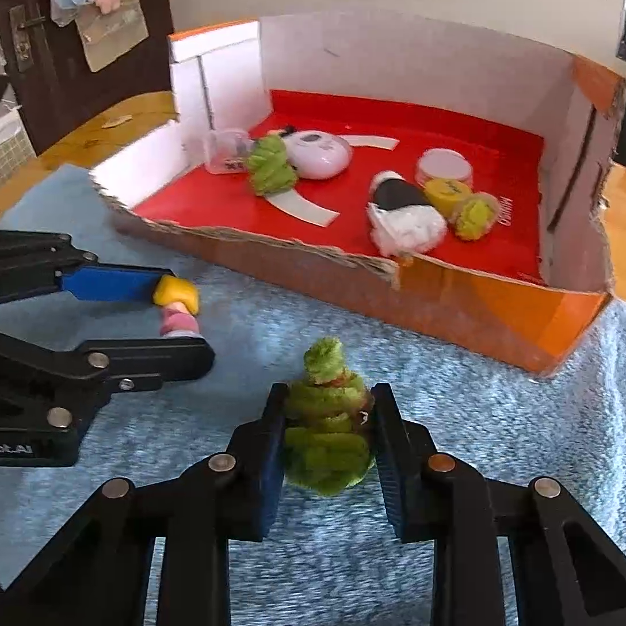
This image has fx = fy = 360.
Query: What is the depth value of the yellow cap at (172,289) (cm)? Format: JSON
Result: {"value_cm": 15.0}
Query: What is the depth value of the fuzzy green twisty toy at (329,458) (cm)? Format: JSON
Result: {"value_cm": 8.9}
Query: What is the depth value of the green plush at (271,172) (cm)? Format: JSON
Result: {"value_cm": 20.2}
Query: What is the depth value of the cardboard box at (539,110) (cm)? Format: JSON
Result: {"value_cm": 20.7}
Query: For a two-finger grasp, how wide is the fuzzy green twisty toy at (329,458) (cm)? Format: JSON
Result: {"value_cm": 2.4}
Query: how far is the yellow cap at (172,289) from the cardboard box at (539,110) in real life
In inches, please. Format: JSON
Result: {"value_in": 11.0}
